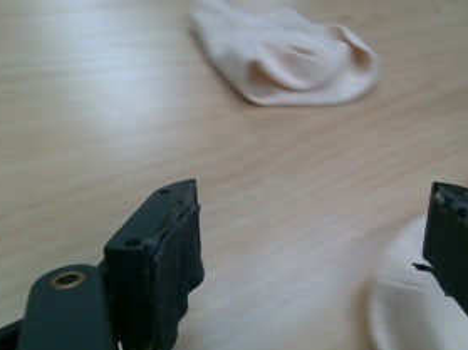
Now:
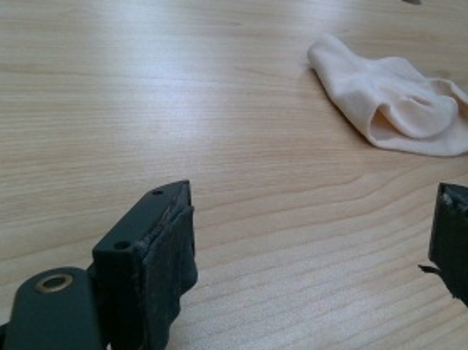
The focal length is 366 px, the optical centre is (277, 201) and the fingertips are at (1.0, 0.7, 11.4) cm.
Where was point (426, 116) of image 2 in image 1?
[310, 66]
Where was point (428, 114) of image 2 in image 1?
[311, 64]
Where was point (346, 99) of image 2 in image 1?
[223, 60]
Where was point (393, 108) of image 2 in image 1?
[272, 62]
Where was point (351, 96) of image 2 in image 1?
[226, 56]
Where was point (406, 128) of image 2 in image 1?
[289, 81]
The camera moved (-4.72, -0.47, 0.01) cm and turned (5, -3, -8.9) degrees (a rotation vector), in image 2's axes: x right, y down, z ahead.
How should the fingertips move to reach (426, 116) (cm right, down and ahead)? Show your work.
In image 1: (310, 66)
Lens distortion: small
With the camera's turn undone = (310, 66) rotated by (-5, 3, 8.9) degrees = (346, 108)
Parallax in x = 346 - 426 = -80 px
Pixels from centre = 346 - 277 = 69 px
Depth = (focal length * move right - pixels from centre * move ahead) / parallax = (366 * (-4.72) - 69 * 0.01) / (-80) = (-1727.52 - 0.69) / (-80) = -1728.21 / (-80) = 21.6 cm
Right of the camera = (x - centre x) * depth / focal length = (426 - 277) * 21.6 / 366 = 8.8 cm
Down from the camera = (y - centre y) * depth / focal length = (116 - 201) * 21.6 / 366 = -5.0 cm
From the fingertips = (right, down, depth) - fingertips = (8.8, -5.0, 21.6) - (1.0, 0.7, 11.4) = (7.8, -5.7, 10.2) cm
Would closing now pinch that exact spot? no
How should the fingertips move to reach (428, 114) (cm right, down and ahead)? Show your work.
In image 1: (311, 64)
Lens distortion: small
With the camera's turn undone = (311, 64) rotated by (-5, 3, 8.9) degrees = (347, 107)
Parallax in x = 347 - 428 = -81 px
Pixels from centre = 347 - 277 = 70 px
Depth = (focal length * move right - pixels from centre * move ahead) / parallax = (366 * (-4.72) - 70 * 0.01) / (-81) = (-1727.52 - 0.7) / (-81) = -1728.22 / (-81) = 21.3 cm
Right of the camera = (x - centre x) * depth / focal length = (428 - 277) * 21.3 / 366 = 8.8 cm
Down from the camera = (y - centre y) * depth / focal length = (114 - 201) * 21.3 / 366 = -5.1 cm
From the fingertips = (right, down, depth) - fingertips = (8.8, -5.1, 21.3) - (1.0, 0.7, 11.4) = (7.8, -5.8, 9.9) cm
Would closing now pinch that exact spot? no
